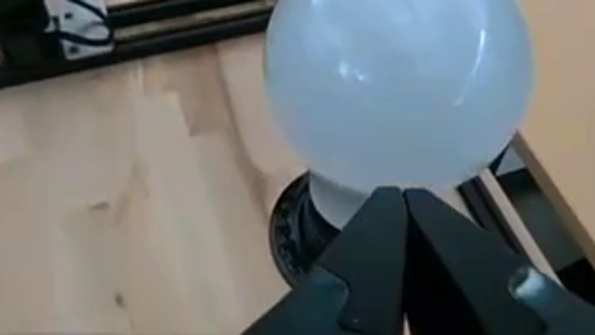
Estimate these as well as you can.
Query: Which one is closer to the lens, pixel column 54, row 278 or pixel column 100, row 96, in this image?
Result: Pixel column 54, row 278
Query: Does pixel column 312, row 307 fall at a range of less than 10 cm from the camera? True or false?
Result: True
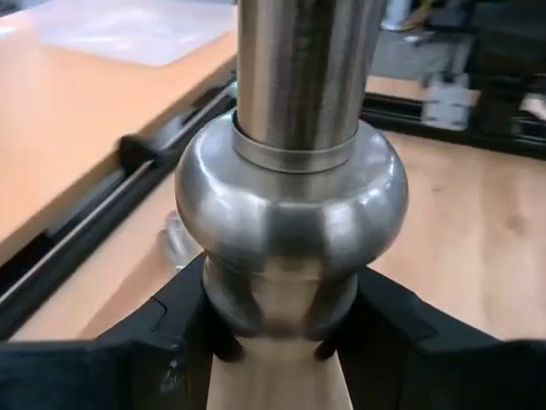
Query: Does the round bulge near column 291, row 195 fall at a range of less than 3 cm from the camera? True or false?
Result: False
